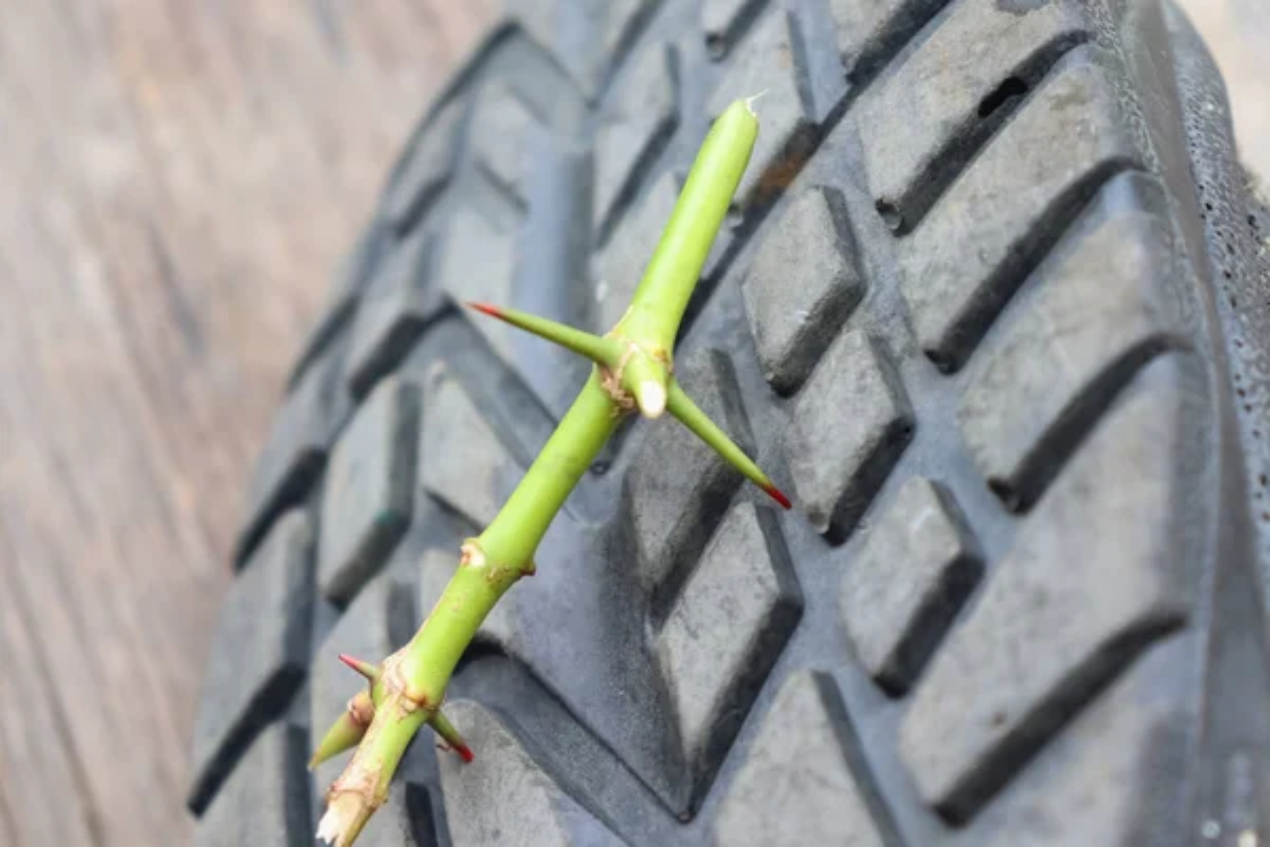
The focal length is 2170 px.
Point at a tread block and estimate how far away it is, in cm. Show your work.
Position in the image: (1061, 602)
Opposite edges: (934, 805), (1192, 386)
Span in pixels = √((1192 − 934)² + (805 − 386)²) = 492 px
Actual span ≈ 5.0 cm
Distance from the camera = focal length × actual span / span in pixels = 2170 × 5.0 / 492 = 22.1 cm
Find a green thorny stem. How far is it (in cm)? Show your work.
Position in the image: (542, 488)
Opposite edges: (320, 837), (752, 113)
Span in pixels = √((752 − 320)² + (837 − 113)²) = 843 px
Actual span ≈ 9.9 cm
Distance from the camera = focal length × actual span / span in pixels = 2170 × 9.9 / 843 = 25.5 cm
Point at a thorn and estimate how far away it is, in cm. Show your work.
Position in the image: (720, 441)
Opposite edges: (672, 394), (788, 507)
Span in pixels = √((788 − 672)² + (507 − 394)²) = 162 px
Actual span ≈ 1.8 cm
Distance from the camera = focal length × actual span / span in pixels = 2170 × 1.8 / 162 = 24.1 cm
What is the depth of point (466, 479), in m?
0.291
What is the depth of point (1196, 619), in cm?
21.6
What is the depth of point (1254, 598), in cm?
21.9
